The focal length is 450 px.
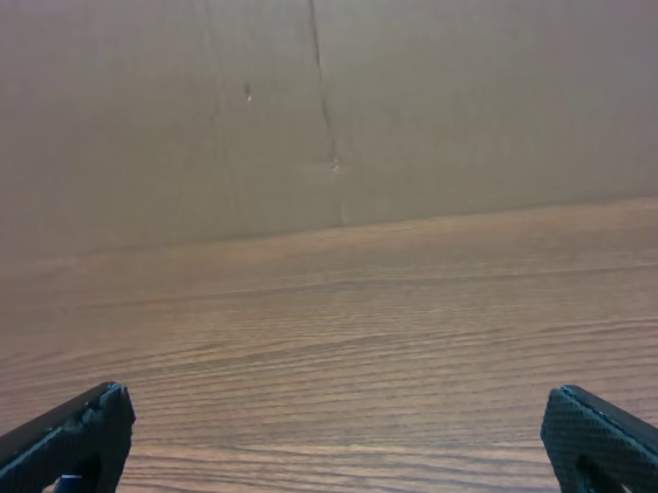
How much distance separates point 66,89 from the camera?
62.1 cm

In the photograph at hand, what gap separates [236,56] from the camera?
0.572 metres

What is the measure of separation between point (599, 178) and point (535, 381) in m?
0.369

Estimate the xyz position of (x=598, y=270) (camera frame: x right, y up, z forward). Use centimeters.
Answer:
(26.9, -2.4, 43.6)

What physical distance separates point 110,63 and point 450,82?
449mm

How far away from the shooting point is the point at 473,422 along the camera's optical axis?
0.999ft

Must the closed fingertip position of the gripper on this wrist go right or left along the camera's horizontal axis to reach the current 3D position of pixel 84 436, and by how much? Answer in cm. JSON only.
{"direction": "left", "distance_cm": 4.5}

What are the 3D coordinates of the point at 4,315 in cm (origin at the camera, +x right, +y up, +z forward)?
(-42.2, -9.0, 58.3)

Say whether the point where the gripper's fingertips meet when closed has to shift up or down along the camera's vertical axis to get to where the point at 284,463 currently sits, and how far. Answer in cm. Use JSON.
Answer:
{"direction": "down", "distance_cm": 11.3}

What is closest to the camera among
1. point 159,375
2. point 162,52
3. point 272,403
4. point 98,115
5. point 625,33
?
point 272,403

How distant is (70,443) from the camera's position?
0.075 metres

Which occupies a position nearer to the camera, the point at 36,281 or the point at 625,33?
the point at 625,33

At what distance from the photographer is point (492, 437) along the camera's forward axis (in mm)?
291

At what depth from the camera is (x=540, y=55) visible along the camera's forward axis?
52.2cm

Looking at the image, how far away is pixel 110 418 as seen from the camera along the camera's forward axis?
8.8 centimetres

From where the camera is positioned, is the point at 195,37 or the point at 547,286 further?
the point at 195,37

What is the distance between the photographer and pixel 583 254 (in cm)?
46.9

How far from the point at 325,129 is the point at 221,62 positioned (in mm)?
159

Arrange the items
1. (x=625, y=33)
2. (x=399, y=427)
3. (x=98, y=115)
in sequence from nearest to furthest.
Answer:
1. (x=399, y=427)
2. (x=625, y=33)
3. (x=98, y=115)

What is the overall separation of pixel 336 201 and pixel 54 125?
1.393 feet

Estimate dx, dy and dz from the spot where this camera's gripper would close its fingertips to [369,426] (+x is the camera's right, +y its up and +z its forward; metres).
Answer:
(0.028, -0.095, 0.223)

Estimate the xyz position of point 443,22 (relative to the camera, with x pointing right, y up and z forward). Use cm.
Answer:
(13.6, 26.7, 52.3)

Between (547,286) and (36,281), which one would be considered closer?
(547,286)

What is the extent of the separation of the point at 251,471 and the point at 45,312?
0.413m

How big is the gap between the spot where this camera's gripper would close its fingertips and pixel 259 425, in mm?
269

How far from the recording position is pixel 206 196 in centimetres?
66.1

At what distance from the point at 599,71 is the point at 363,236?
0.349 m
